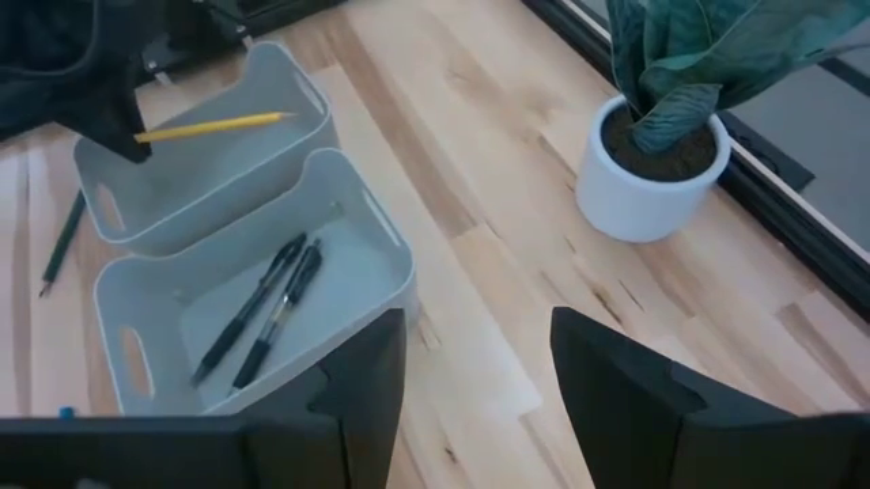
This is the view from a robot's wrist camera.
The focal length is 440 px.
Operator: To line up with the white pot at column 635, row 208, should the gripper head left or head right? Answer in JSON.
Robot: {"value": "right"}
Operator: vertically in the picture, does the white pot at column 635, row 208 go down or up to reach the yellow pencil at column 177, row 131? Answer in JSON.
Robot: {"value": "up"}
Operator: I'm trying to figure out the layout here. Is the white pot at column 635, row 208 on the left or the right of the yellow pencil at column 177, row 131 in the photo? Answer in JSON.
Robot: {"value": "right"}
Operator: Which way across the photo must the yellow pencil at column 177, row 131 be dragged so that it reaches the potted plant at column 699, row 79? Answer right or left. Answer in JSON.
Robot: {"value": "right"}
